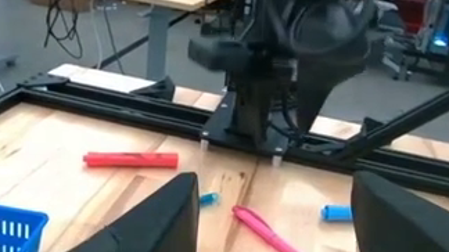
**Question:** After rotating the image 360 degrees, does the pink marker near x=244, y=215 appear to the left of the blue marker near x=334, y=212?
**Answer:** yes

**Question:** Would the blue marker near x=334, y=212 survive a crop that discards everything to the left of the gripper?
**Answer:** yes

